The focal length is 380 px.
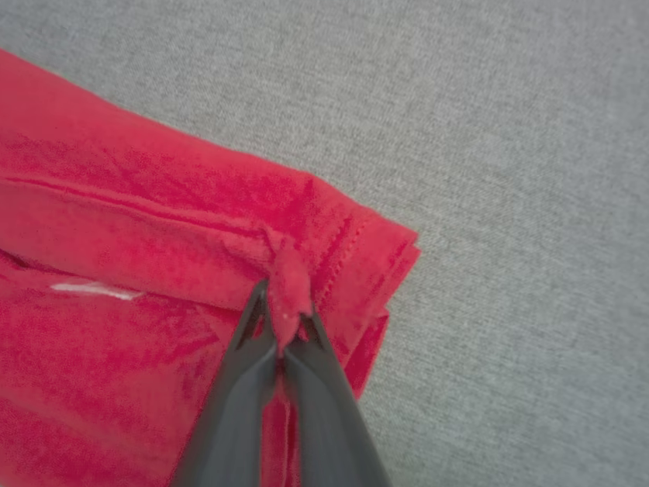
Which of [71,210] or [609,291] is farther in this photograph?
[609,291]

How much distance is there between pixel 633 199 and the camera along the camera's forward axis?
154 millimetres

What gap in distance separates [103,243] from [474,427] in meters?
0.14

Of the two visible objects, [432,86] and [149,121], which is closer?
[149,121]

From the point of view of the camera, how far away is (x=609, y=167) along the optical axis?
6.13 inches

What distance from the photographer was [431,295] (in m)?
0.14

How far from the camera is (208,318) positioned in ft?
0.39

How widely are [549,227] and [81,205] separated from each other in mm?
162

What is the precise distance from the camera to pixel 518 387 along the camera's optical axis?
0.13 meters

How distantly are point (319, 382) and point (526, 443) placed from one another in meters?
0.10

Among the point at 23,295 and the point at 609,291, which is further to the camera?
the point at 609,291

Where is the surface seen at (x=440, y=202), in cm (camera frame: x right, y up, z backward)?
(4.0, 1.4, -14.2)

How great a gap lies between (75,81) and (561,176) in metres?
0.18

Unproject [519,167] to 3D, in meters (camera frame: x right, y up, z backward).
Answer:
(0.069, 0.027, -0.150)

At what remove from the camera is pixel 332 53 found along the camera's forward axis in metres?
0.15

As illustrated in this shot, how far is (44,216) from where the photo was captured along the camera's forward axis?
4.59 inches

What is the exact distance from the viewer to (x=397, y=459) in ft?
0.40

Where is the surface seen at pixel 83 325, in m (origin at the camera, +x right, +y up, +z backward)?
(-0.080, -0.027, -0.115)

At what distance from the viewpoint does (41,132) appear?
11.8 centimetres

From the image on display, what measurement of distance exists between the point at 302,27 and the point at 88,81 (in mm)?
86

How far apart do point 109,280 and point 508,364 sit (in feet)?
0.44
